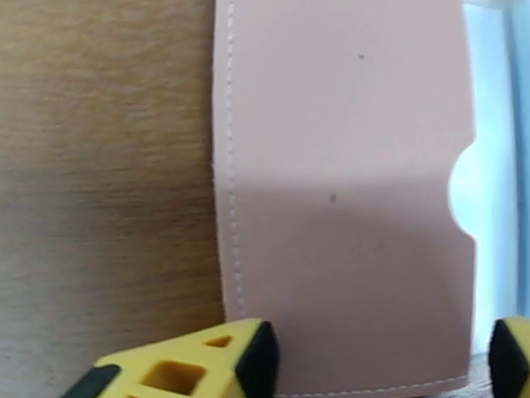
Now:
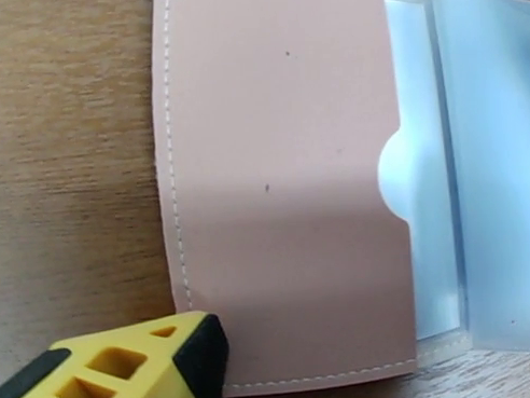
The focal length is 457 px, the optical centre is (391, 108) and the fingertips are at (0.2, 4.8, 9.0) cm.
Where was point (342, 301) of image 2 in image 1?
[399, 316]
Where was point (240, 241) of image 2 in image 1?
[300, 249]
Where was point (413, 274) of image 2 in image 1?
[475, 291]
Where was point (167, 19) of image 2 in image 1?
[231, 14]
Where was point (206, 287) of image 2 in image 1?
[260, 295]
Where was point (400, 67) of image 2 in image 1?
[477, 75]
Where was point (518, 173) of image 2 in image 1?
out of view
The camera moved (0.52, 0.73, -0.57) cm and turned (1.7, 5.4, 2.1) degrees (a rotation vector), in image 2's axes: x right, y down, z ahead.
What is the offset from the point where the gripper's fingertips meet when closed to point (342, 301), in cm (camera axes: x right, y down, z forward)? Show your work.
In image 1: (399, 316)
Lens distortion: too large to triangulate
Depth by eye ≈ 10.4 cm
Right of the camera ≈ -1.2 cm
Down from the camera ≈ 4.7 cm
From the fingertips = (right, down, depth) - fingertips = (-1.2, 4.7, 10.4) - (0.2, 4.8, 9.0) = (-1.4, -0.1, 1.4) cm
Between the fingers? maybe
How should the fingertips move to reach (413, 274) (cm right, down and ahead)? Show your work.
In image 1: (475, 291)
Lens distortion: too large to triangulate
Depth by eye ≈ 11.1 cm
Right of the camera ≈ 0.6 cm
Down from the camera ≈ 4.2 cm
From the fingertips = (right, down, depth) - fingertips = (0.6, 4.2, 11.1) - (0.2, 4.8, 9.0) = (0.4, -0.6, 2.1) cm
Between the fingers? no
